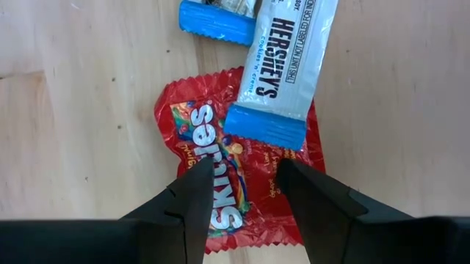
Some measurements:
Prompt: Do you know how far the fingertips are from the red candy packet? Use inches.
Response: Approx. 1 inch

